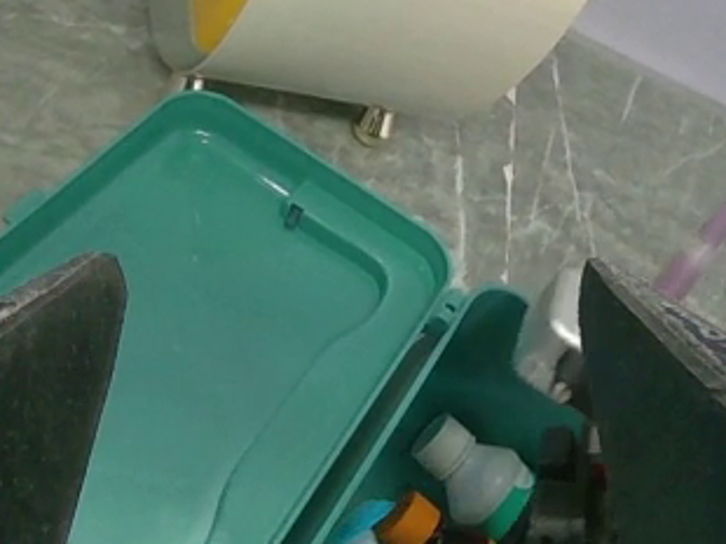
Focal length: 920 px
The surface at (385, 73) is at a depth of 471 millimetres.
The surface at (169, 277) has a depth from the camera of 398 millimetres.
Seen from the camera, the surface at (155, 235) lies at a depth of 406 millimetres.
The surface at (443, 15) lies at roughly 428 millimetres from the camera.
From the camera's viewpoint, the closer of the surface at (57, 336) and the surface at (500, 38) is the surface at (57, 336).
